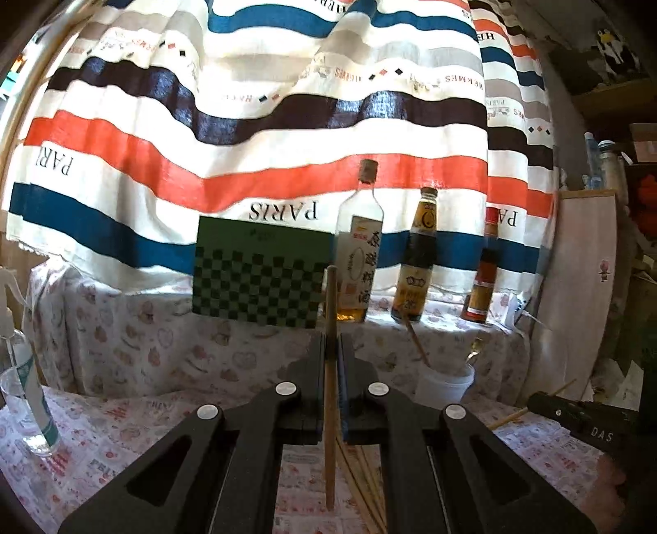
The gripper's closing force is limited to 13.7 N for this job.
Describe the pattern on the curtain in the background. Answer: It has wavy horizontal stripes in red, dark blue, black and grey on white, with printed words between them.
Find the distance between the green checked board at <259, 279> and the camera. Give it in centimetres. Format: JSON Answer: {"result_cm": 31.3}
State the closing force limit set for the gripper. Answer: The closing force limit is 13.7 N.
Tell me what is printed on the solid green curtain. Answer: The curtain is striped, not solid green; it has words such as PARIS.
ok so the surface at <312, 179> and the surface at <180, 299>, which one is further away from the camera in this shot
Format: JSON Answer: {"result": "surface at <312, 179>"}
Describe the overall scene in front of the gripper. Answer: Black gripper jaws point toward a cloth-covered surface holding several bottles, a green board and a white cup. A striped curtain with printed lettering hangs behind them, and a cluttered area is visible on the right.
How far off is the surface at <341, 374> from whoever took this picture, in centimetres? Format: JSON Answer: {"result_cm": 8.7}
